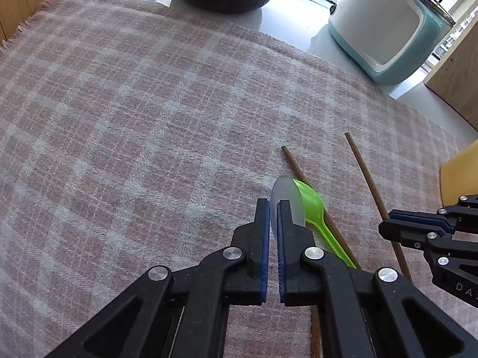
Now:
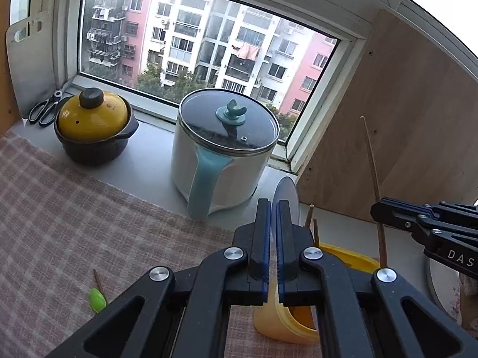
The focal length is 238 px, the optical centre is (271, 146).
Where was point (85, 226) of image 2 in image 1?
[246, 83]
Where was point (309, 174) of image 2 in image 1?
[449, 64]
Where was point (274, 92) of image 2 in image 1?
out of view
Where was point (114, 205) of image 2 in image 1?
[282, 58]
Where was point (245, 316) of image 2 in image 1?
[437, 196]
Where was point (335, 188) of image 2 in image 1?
[463, 84]
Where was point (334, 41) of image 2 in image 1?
out of view
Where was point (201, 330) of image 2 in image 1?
on the gripper
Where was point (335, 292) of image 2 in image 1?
on the gripper
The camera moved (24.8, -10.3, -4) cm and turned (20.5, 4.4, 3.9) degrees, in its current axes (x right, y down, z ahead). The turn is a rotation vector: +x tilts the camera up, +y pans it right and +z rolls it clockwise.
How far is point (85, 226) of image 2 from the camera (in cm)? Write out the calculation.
Match in image 1: (246, 83)
Lens distortion: too large to triangulate
Depth ≈ 27.1 cm
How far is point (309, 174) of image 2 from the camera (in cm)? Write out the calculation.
Match in image 1: (449, 64)
Lens distortion: too large to triangulate
Depth ≈ 46.5 cm
